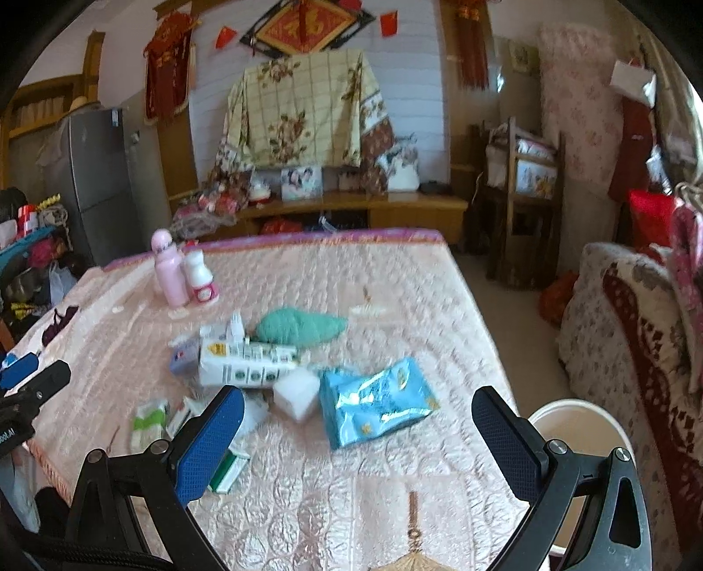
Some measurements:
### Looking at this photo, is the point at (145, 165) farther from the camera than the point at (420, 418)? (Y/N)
Y

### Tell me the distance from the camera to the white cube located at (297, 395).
Its depth is about 9.7 inches.

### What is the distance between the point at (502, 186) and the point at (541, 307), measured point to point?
25.4 inches or so.

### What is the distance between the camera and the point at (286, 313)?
14.3 inches from the camera.

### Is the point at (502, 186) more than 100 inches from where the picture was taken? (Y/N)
N

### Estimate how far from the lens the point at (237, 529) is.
The point at (237, 529) sits about 6.7 inches away.

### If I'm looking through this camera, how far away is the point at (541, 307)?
About 42.7 inches.

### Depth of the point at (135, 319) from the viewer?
It's about 18.2 inches away.

